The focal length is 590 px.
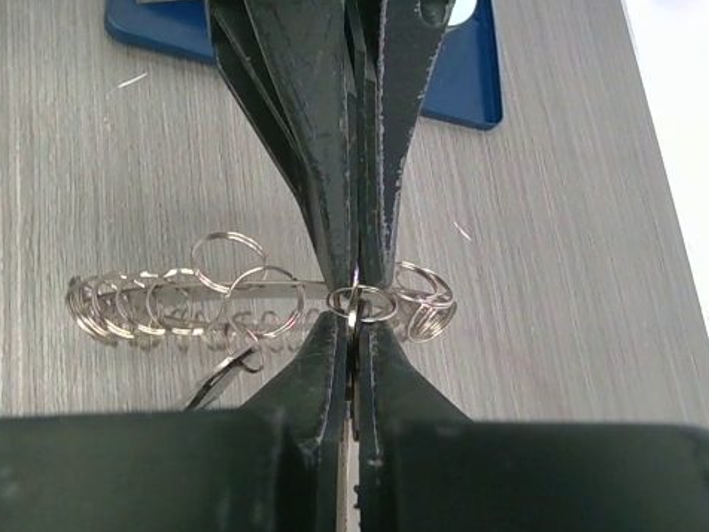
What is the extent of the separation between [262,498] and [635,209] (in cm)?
68.3

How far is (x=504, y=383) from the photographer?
1.632 ft

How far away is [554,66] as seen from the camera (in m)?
0.635

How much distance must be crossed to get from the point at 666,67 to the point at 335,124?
73.6 centimetres

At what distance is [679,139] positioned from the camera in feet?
2.270

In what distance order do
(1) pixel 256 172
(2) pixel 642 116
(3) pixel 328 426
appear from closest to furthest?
(3) pixel 328 426
(1) pixel 256 172
(2) pixel 642 116

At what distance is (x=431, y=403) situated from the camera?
8.8 cm

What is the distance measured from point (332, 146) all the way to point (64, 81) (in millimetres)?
341

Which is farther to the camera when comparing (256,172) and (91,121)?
(256,172)

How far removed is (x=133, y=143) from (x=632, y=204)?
0.517 meters

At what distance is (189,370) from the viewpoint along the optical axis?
0.384 meters

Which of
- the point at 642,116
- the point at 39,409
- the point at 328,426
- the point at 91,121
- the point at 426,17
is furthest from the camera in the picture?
the point at 642,116

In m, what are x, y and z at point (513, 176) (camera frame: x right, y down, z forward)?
(0.155, -0.087, 0.563)

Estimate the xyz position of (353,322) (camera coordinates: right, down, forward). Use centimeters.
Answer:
(0.0, 1.3, 13.7)

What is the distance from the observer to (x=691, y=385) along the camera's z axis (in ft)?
1.994

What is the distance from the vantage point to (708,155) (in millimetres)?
665

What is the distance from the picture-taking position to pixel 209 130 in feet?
1.417

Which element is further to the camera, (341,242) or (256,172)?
(256,172)

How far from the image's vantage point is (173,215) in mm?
404

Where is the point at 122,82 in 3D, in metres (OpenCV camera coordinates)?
(-0.163, -0.129, 0.411)

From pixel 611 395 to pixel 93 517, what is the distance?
0.591m

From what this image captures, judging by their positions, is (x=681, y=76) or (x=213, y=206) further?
(x=681, y=76)

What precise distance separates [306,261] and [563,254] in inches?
10.81
